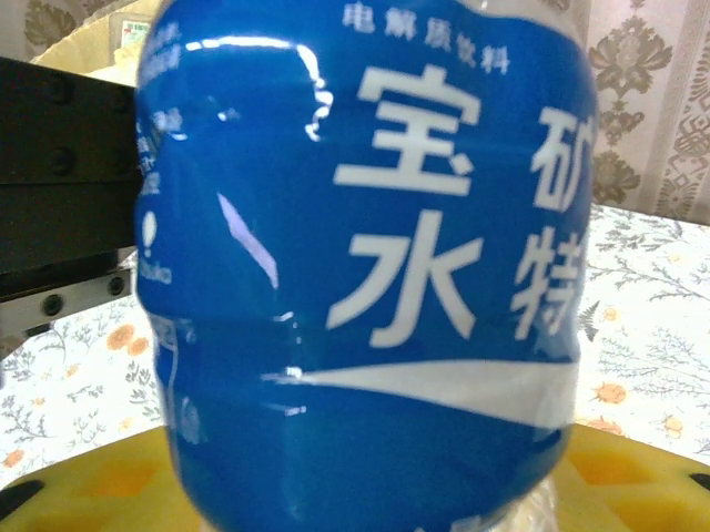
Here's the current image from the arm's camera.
measured depth of the surface at (51, 214):
9.6 cm
closest to lens, the surface at (91, 169) or the blue label seen at (367, 278):
the blue label seen at (367, 278)
farther item, the surface at (388, 345) vs the surface at (665, 316):
the surface at (665, 316)
nearer of the surface at (598, 206) and the surface at (550, 43):
the surface at (550, 43)
